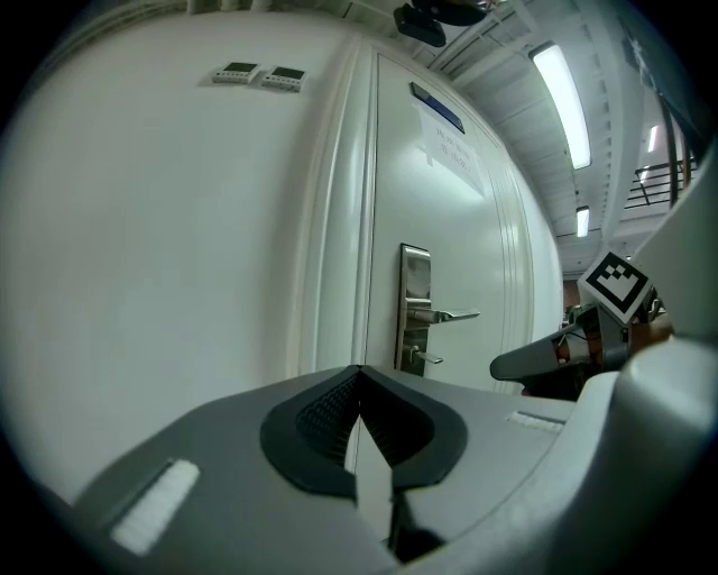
How much is the distance from the surface at (422, 319) to the key seen at (427, 359)? (Unit: cm) No need to be exact. Answer: 10 cm
Work out how far the surface at (276, 233) is from the surface at (457, 220). (Unit: cm) No need to be exact. Answer: 41 cm
Checking: how far is the surface at (232, 176) from my camera right now? (Unit: cm) No need to be exact. Answer: 18 cm
depth from camera for the key seen at (427, 359)
(Unit: cm) No need to be exact. Answer: 30 cm
Range to the surface at (310, 143)? (Unit: cm) No need to be exact. Answer: 22 cm
How far away from the viewer does the surface at (422, 319) sit? (Unit: cm) No need to be exact. Answer: 27 cm
